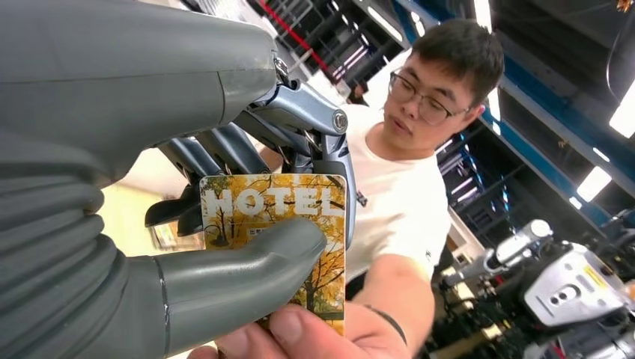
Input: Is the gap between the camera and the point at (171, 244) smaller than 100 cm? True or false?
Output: true
